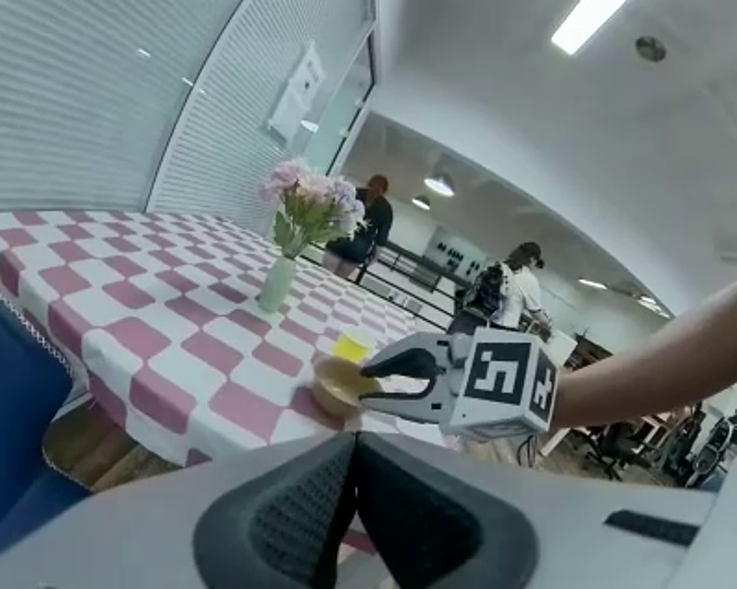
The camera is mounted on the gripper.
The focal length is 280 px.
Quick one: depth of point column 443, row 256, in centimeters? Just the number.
475.3

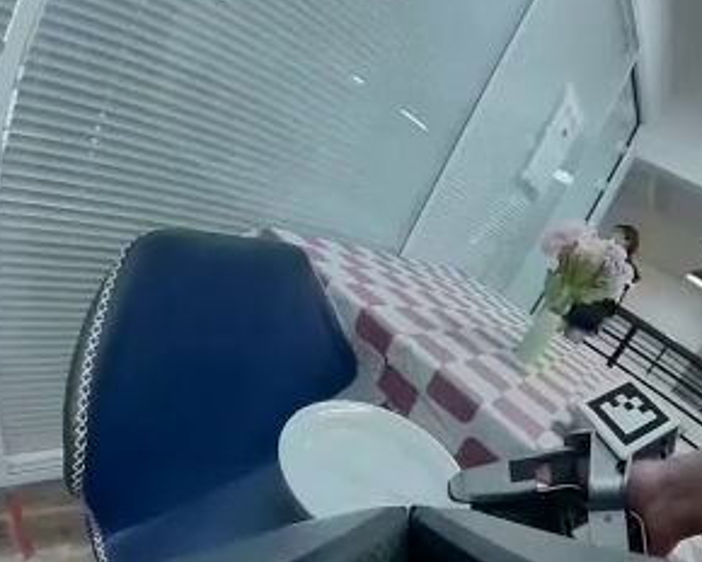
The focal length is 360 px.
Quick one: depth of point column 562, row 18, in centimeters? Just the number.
118.4

